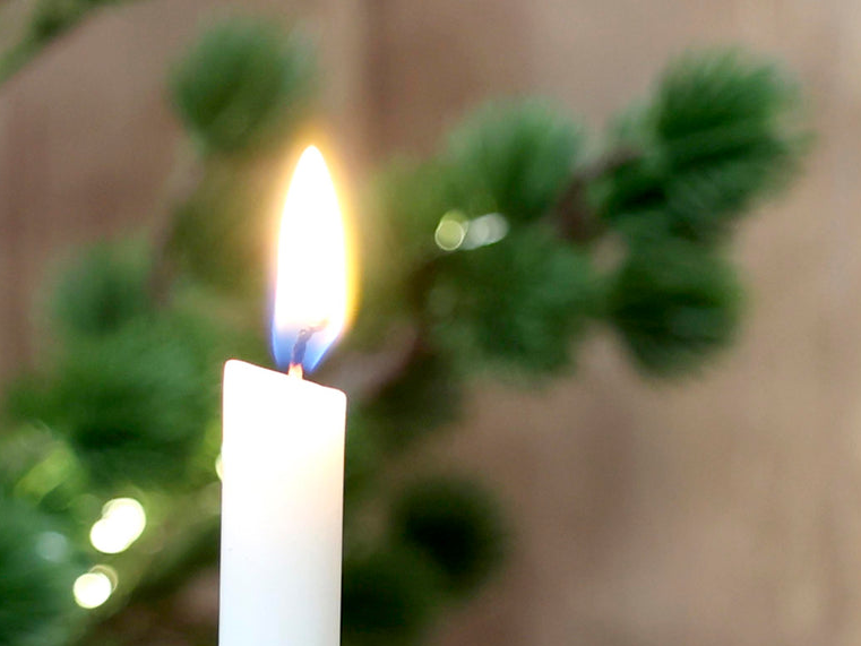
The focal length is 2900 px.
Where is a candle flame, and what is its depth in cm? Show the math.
Location: (310, 268)
Endpoints: (304, 371), (317, 149)
Size in pixels = √((317 - 304)² + (371 - 149)²) = 222 px
Physical size ≈ 4.3 cm
Depth = focal length · physical size / size in pixels = 2900 · 4.3 / 222 = 56.2 cm
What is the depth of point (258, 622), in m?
0.525
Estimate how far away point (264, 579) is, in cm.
52.5
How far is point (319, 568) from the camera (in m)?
0.527
